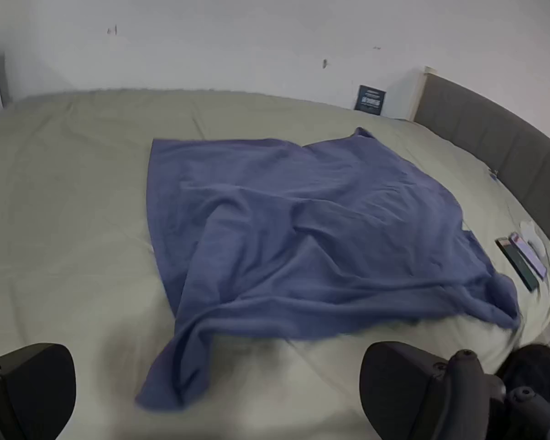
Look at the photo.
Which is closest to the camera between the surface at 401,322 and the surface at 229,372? the surface at 229,372
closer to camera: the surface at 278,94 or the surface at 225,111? the surface at 225,111
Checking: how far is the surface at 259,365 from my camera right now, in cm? 23.0 centimeters
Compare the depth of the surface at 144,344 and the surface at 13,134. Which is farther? the surface at 13,134
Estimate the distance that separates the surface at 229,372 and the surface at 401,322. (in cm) 22.2 centimeters
